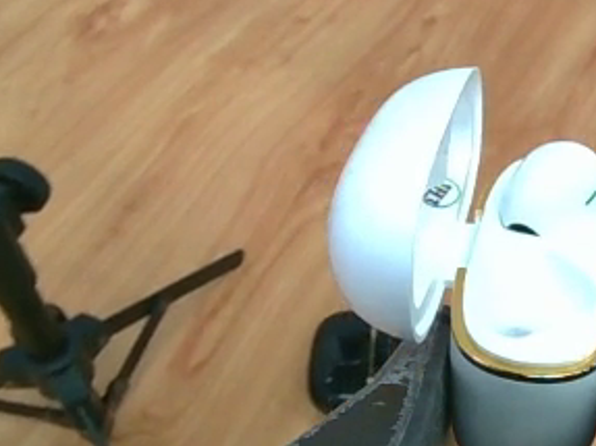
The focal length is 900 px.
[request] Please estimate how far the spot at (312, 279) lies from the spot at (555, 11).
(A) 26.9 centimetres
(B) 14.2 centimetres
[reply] A
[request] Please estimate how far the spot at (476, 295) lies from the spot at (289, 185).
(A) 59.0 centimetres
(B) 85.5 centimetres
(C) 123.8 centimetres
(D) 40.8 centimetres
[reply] D
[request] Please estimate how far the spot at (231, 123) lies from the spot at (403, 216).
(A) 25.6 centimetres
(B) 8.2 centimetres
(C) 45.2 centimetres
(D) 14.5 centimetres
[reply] C
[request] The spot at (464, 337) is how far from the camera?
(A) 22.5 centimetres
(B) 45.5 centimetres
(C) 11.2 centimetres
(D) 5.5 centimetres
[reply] C
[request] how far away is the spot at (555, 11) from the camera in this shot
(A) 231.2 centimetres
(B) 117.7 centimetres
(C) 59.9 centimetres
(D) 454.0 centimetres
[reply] C
